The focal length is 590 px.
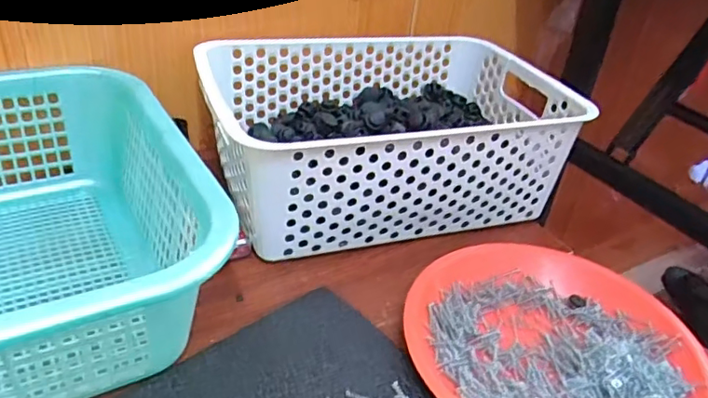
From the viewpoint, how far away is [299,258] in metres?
0.457

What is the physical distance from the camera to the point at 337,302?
1.364 ft

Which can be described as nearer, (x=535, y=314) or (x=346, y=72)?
(x=535, y=314)

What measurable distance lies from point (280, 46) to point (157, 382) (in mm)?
331

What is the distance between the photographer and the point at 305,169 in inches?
15.89

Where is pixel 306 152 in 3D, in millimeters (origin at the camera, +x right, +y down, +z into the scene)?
(-32, -31, 397)

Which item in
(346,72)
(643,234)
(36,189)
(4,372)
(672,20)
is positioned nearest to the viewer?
(4,372)

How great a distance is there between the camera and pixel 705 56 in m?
0.619

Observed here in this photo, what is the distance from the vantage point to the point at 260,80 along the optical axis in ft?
1.842

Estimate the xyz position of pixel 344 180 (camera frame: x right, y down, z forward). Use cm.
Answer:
(-0.7, -1.3, 42.1)

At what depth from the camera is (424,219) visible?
0.478m

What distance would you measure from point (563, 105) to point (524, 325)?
8.08 inches

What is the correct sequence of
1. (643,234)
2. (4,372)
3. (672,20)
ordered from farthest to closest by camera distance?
(643,234) > (672,20) > (4,372)

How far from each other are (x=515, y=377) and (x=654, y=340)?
109mm

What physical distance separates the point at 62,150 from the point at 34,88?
0.182ft

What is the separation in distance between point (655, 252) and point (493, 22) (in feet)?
2.480

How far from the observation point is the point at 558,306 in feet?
1.451

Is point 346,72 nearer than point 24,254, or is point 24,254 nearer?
point 24,254

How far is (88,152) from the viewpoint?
0.501 m

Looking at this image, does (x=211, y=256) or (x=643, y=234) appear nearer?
(x=211, y=256)

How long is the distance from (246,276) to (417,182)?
14.8cm

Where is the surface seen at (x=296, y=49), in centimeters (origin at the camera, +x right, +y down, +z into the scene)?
(-5.5, -14.3, 56.1)

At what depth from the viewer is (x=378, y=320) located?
1.382 ft
